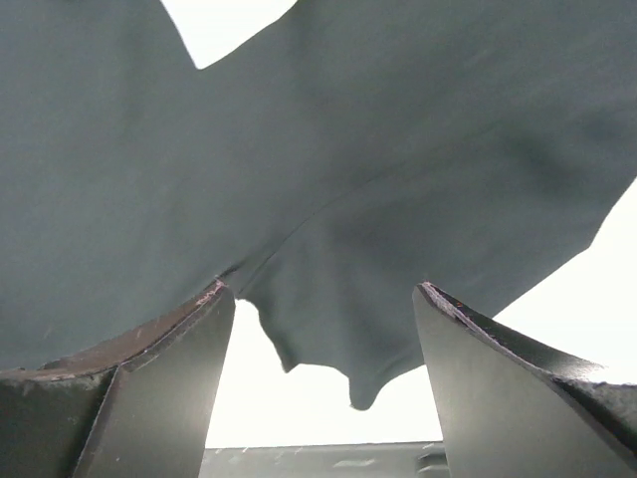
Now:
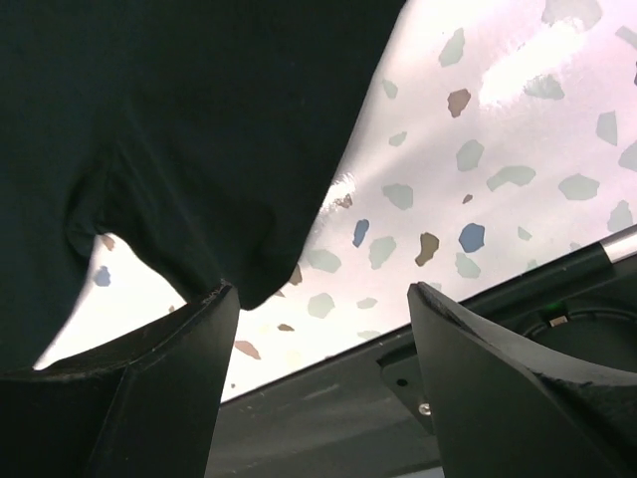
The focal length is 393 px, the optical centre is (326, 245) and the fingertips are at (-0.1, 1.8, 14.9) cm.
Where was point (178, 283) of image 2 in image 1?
[284, 353]
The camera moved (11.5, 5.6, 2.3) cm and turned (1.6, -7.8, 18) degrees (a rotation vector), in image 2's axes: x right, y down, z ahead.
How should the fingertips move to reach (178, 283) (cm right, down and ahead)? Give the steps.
Match in image 1: (284, 353)
Lens distortion: small
Without the rotation = (284, 353) rotated by (-1.6, 7.8, -18) degrees = (374, 364)
Disparity in x = 374 − 178 = 196 px
Pixels from centre = 374 − 326 = 48 px
Depth = (focal length × move right − pixels from centre × move ahead) / disparity = (393 × 11.5 − 48 × 2.3) / 196 = (4519.5 − 110.4) / 196 = 4409.1 / 196 = 22.5 cm
Right of the camera = (x − centre x) × depth / focal length = (178 − 326) × 22.5 / 393 = -8.5 cm
Down from the camera = (y − centre y) × depth / focal length = (283 − 245) × 22.5 / 393 = 2.2 cm
Offset = (right, down, depth) − fingertips = (-8.5, 2.2, 22.5) − (-0.1, 1.8, 14.9) = (-8.4, 0.4, 7.6) cm
If I closed now, would that point be between the fingertips? no
